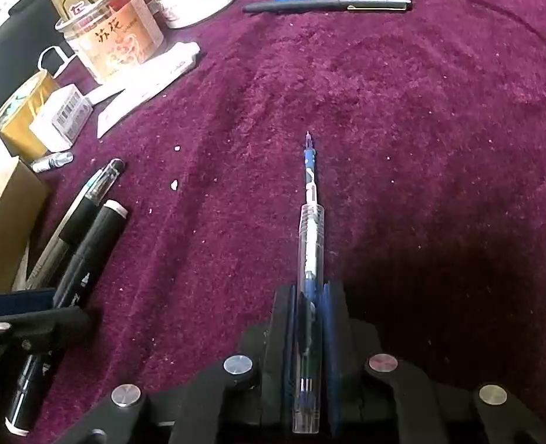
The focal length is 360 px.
For this image, determine the depth of pixel (275, 350). (in mm)
87 mm or so.
For this image, determine the depth of pixel (232, 133). (in mm)
199 mm or so.
For this image, determine the depth of pixel (410, 292). (in mm)
120 mm or so.
For this image, determine the depth of pixel (224, 330). (in mm)
138 mm or so.
